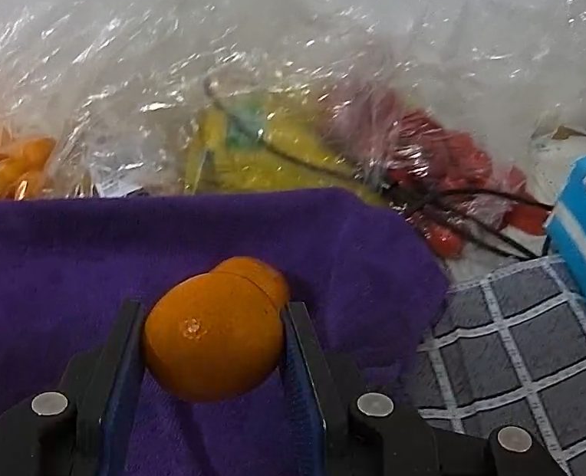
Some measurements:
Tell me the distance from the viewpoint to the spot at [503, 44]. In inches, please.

12.1 in

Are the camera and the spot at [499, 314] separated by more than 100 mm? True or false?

True

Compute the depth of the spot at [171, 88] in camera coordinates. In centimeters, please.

29.0 cm

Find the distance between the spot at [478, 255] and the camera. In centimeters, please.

26.0 cm

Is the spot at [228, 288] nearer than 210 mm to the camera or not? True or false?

True

